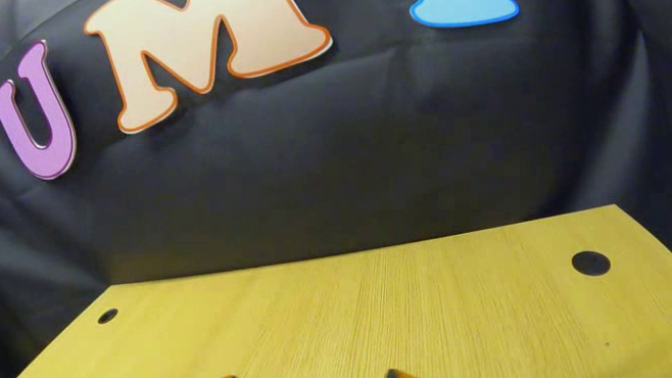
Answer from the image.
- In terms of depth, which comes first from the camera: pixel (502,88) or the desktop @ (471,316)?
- the desktop @ (471,316)
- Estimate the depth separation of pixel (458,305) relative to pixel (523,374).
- ~0.123 metres
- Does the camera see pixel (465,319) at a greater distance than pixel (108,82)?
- no
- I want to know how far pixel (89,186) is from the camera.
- ~0.537 metres
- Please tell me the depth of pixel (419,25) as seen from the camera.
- ~0.408 metres
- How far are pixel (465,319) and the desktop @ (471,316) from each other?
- ~0.008 metres
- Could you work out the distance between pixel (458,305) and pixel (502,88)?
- ~0.348 metres
